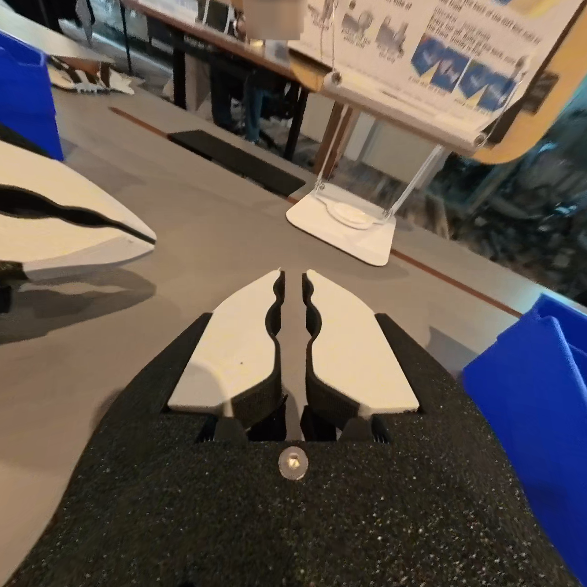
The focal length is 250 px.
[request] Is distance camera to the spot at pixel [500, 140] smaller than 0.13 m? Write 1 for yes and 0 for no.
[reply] 0
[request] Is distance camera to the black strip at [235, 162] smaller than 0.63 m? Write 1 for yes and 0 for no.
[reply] 1
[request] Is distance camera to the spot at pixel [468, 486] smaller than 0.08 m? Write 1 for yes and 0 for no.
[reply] 1
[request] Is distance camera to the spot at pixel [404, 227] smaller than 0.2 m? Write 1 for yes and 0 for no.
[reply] 0
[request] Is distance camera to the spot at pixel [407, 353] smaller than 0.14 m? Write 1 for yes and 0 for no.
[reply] 1
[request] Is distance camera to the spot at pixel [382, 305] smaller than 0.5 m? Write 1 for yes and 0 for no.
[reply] 1
